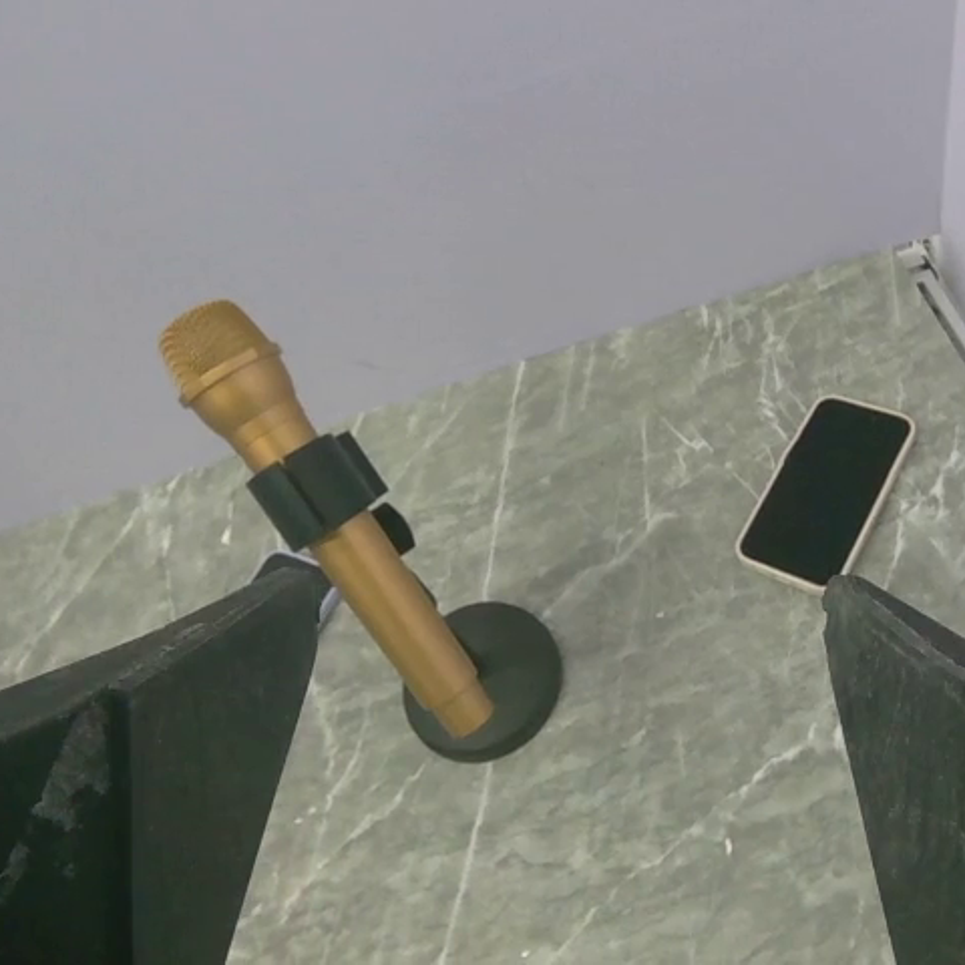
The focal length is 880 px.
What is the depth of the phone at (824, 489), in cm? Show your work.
True size ≈ 7.5 cm
Edges: (778, 466), (875, 515)
Apparent size = √((875 - 778)² + (515 - 466)²) = 109 px
Depth = focal length × true size / apparent size = 880 × 7.5 / 109 = 60.6 cm
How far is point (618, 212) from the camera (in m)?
0.662
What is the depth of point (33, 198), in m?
0.576
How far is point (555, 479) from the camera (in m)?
0.674
